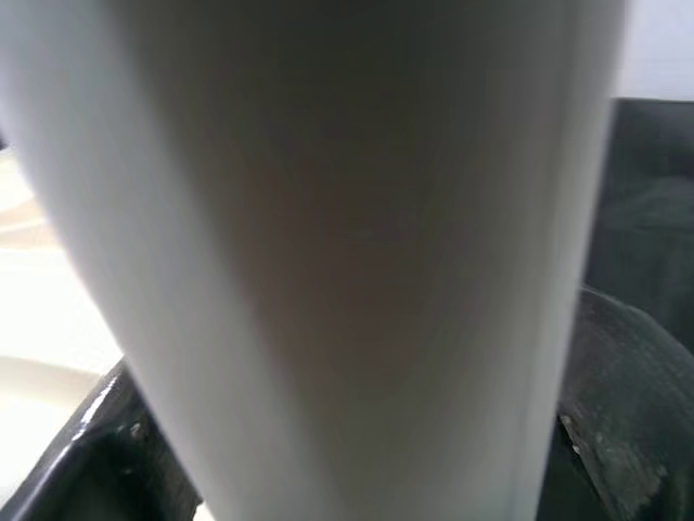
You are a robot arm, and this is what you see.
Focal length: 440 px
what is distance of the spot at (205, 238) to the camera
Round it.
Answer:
5cm
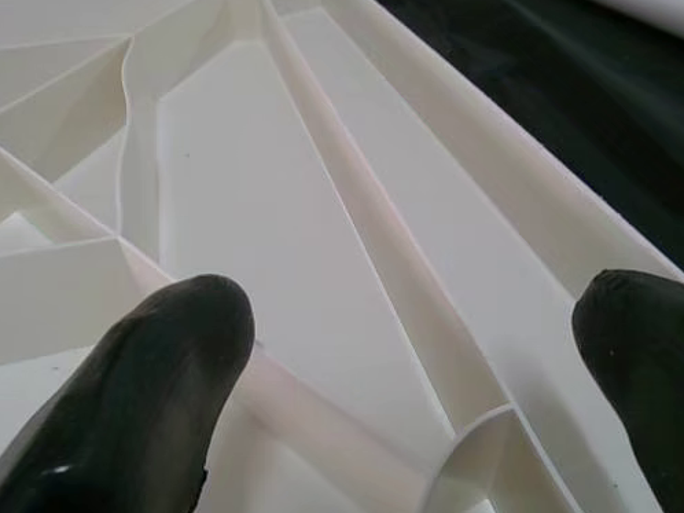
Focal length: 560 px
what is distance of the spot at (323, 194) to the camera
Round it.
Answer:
20cm
